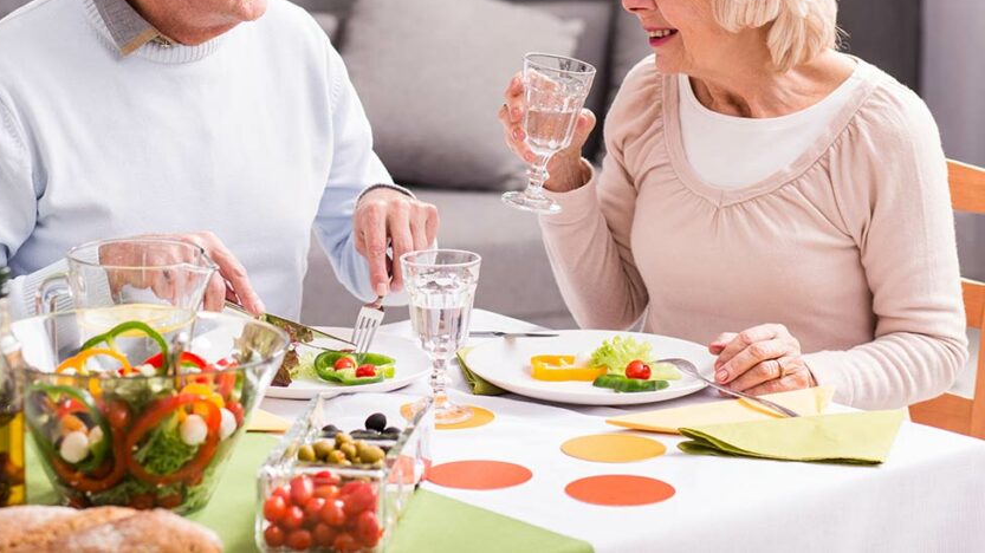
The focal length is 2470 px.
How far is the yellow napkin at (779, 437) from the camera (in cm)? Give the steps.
Opposite edges: (681, 444), (897, 437)
Physical size ≈ 19.7 cm
Size in pixels = √((897 - 681)² + (444 - 437)²) = 216 px
Distance = focal length · physical size / size in pixels = 2470 · 19.7 / 216 = 225.3 cm
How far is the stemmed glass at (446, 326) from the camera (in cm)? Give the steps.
Opposite edges: (442, 249), (442, 423)
Physical size ≈ 16.4 cm
Size in pixels = 423 - 249 = 174 px
Distance = focal length · physical size / size in pixels = 2470 · 16.4 / 174 = 232.8 cm
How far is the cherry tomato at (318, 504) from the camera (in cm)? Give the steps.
Opposite edges: (324, 487), (324, 521)
Physical size ≈ 2.7 cm
Size in pixels = 521 - 487 = 34 px
Distance = focal length · physical size / size in pixels = 2470 · 2.7 / 34 = 196.1 cm
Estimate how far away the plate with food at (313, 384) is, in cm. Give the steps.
Opposite edges: (267, 388), (429, 372)
Physical size ≈ 15.8 cm
Size in pixels = √((429 - 267)² + (388 - 372)²) = 163 px
Distance = focal length · physical size / size in pixels = 2470 · 15.8 / 163 = 239.4 cm
